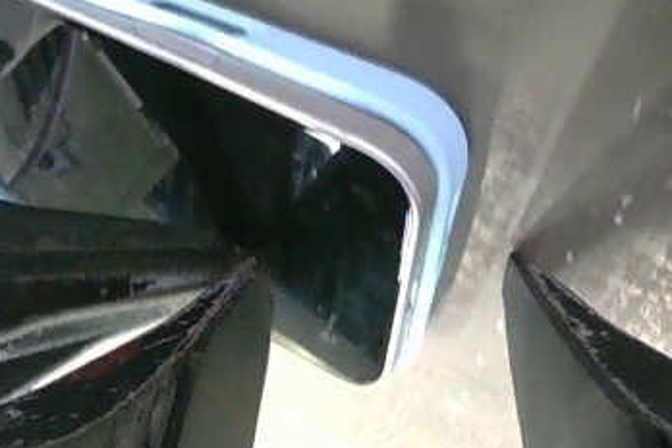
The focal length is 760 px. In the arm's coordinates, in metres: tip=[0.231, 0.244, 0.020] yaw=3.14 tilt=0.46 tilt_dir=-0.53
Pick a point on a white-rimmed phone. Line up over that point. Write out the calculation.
White-rimmed phone: pixel (51, 78)
Spot straight below the gripper: (390, 273)
Gap right in the picture ~ -0.072 m
Gap up in the picture ~ 0.030 m
Picture right, in the arm's axes = (cos(yaw), sin(yaw)) = (cos(3.14), sin(3.14)) = (-1.000, 0.002)
Picture up, in the arm's axes = (-sin(yaw), cos(yaw)) = (-0.002, -1.000)
Move = gap right * picture right + gap up * picture up = -0.072 * (-1.000, 0.002) + 0.030 * (-0.002, -1.000) = (0.072, -0.030) m
New position = tip + move = (0.231, 0.244) + (0.072, -0.030) = (0.303, 0.214) m
Length of the move = sqrt(0.072**2 + (-0.030)**2) = 0.078 m
Lined up before moving (within 0.02 m)? 0.078 >= 0.02, so no
